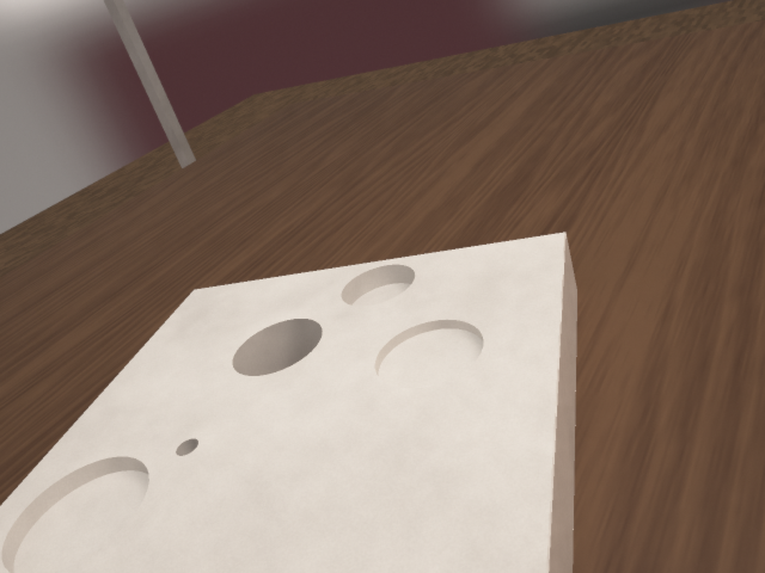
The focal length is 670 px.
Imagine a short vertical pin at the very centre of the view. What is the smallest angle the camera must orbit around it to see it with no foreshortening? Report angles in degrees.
27°
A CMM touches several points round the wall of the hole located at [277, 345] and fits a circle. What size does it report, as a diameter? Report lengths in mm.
42 mm
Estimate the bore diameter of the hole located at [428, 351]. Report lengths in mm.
43 mm
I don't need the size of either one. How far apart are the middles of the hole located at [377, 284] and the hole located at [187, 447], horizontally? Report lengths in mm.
115 mm
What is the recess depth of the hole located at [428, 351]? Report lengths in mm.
4 mm
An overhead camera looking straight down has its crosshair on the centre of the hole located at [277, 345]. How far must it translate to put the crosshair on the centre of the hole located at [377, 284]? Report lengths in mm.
56 mm
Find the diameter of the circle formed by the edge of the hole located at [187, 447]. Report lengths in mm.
9 mm
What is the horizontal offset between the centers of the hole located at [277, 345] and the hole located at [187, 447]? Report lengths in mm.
63 mm
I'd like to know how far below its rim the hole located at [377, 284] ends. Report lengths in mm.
11 mm
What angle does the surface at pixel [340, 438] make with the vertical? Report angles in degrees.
90°
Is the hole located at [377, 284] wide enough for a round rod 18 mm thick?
yes
